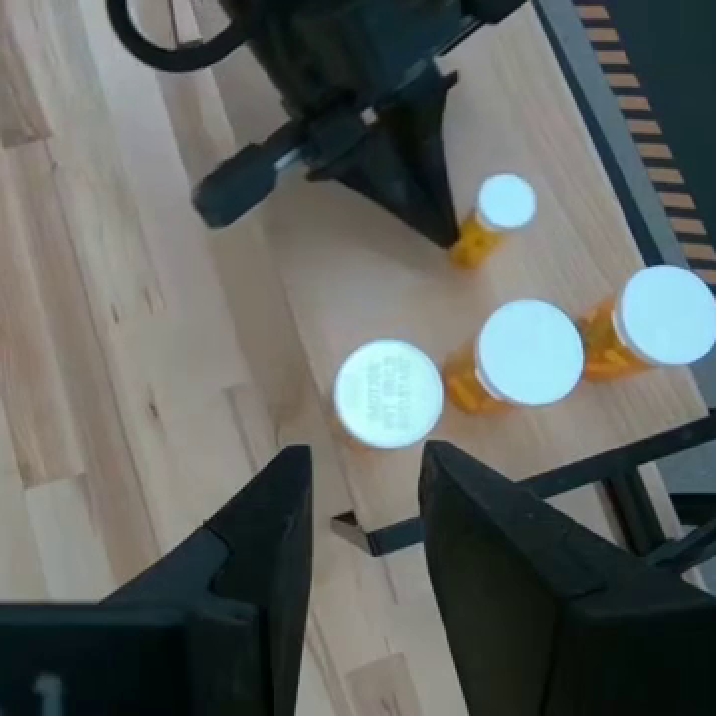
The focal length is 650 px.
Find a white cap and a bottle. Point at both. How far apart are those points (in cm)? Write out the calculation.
White cap: at (388, 388), depth ≈ 26.7 cm
Bottle: at (649, 329), depth ≈ 27.9 cm
Gap across the image ≈ 11.8 cm
Depth gap = 27.9 − 26.7 = 1.2 cm
Distance = √(gap across the image² + depth gap²) = √(11.8² + 1.2²) = 11.9 cm
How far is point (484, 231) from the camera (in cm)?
30.6
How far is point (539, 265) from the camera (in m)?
0.352
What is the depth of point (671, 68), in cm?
153.1
